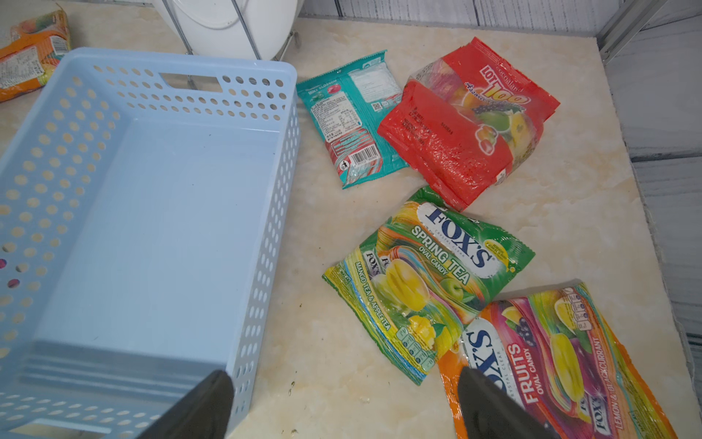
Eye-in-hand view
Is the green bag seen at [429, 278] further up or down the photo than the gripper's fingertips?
up
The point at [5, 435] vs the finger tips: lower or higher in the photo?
lower
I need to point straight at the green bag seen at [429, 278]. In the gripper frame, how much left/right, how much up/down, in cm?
8.2 to the right and 5.9 down
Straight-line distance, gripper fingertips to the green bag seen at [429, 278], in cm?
17.3
